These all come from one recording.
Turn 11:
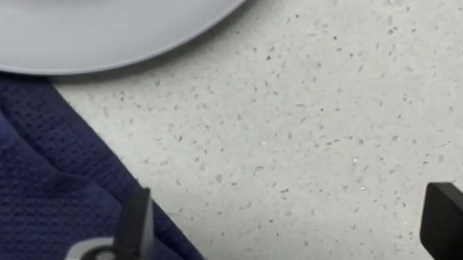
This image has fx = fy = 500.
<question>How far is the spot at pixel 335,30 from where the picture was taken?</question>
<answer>26.3 cm</answer>
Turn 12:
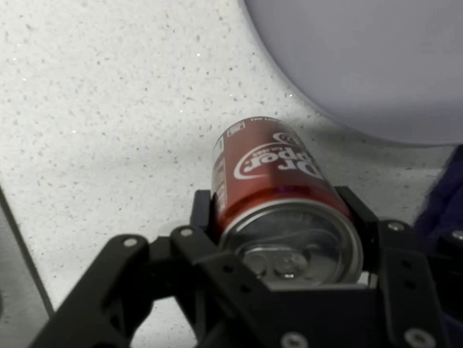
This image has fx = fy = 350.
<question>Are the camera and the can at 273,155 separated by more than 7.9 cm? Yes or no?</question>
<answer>yes</answer>
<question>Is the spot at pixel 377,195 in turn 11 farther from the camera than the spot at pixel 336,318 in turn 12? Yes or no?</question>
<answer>yes</answer>
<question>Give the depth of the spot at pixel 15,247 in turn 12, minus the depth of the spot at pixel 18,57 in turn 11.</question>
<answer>4.0 cm</answer>
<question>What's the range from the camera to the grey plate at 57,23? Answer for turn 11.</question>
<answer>23.2 cm</answer>
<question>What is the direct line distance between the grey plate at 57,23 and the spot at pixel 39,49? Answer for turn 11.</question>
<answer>1.5 cm</answer>
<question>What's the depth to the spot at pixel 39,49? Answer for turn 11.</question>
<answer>22.9 cm</answer>
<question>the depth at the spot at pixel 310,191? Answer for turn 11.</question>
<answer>28.4 cm</answer>
